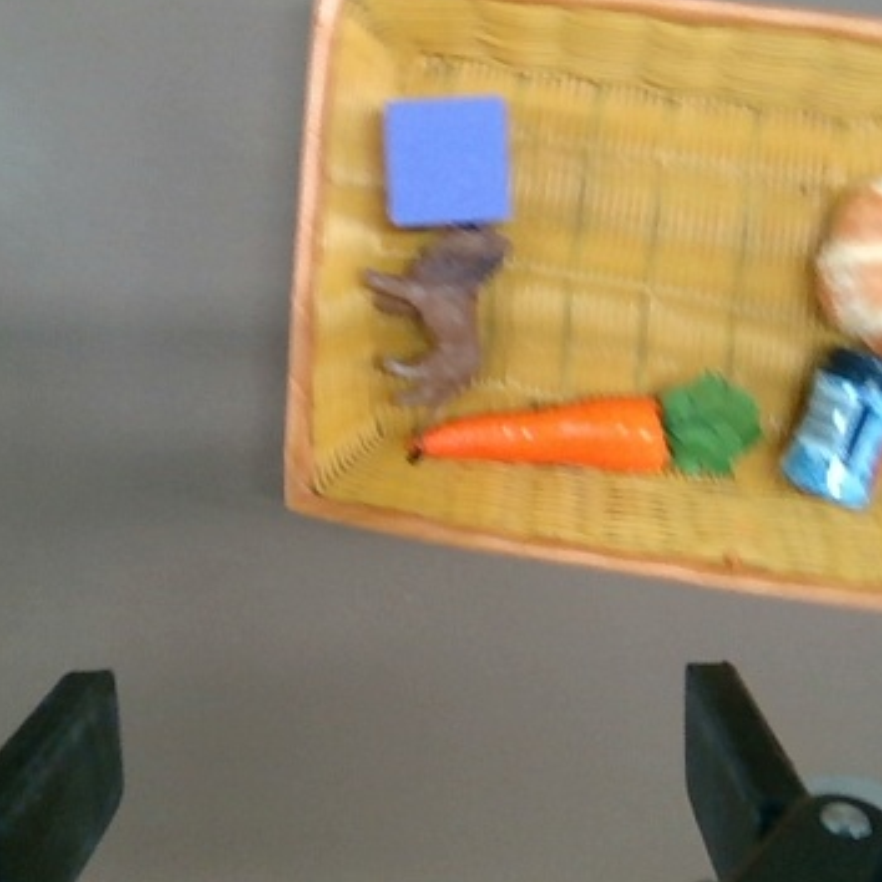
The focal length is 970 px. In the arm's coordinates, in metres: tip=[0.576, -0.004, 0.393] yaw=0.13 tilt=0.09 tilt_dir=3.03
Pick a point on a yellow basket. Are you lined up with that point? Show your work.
Yellow basket: pixel (688, 140)
Going straight down, the gripper lands at: (505, 371)
Offset right in the image ≈ 0.100 m
Offset up in the image ≈ 0.127 m
Image right, in the arm's axes = (cos(yaw), sin(yaw)) = (cos(0.13), sin(0.13)) = (0.992, 0.130)
Image up, in the arm's axes = (-sin(yaw), cos(yaw)) = (-0.130, 0.992)
Move = offset right × image right + offset up × image up = 0.100 × (0.992, 0.130) + 0.127 × (-0.130, 0.992) = (0.083, 0.139) m
New position = tip + move = (0.576, -0.004) + (0.083, 0.139) = (0.659, 0.135) m
Length of the move = √(0.083² + 0.139²) = 0.162 m
Lined up (within 0.02 m)? 0.162 ≥ 0.02, so no
